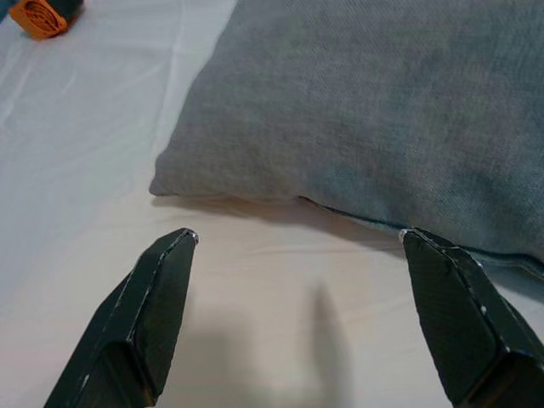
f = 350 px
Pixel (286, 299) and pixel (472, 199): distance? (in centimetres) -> I'd say 10.9 centimetres.
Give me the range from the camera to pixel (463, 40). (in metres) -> Its depth is about 0.132 metres.
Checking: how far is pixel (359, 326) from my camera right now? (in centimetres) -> The depth is 17.9 centimetres.
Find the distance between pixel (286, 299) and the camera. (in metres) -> Estimated at 0.197 metres.
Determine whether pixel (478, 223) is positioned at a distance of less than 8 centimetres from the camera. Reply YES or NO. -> NO
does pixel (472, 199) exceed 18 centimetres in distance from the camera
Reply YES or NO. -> NO
